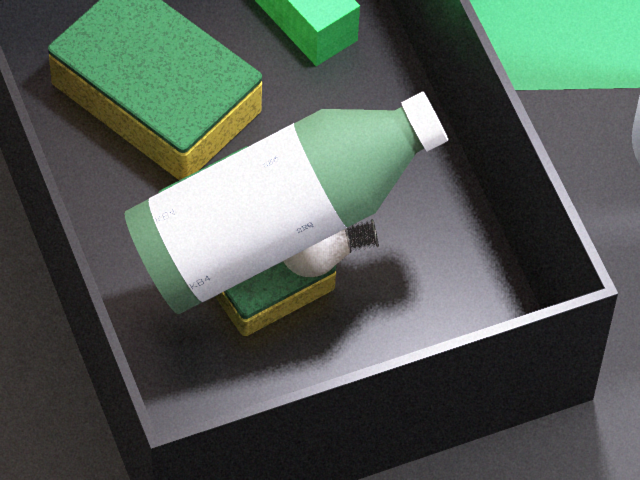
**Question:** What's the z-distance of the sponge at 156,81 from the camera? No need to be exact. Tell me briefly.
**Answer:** Around 164 centimetres.

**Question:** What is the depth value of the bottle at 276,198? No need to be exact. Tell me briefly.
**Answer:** Its depth is about 151 centimetres.

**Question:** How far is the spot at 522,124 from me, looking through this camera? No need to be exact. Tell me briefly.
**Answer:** About 153 centimetres.

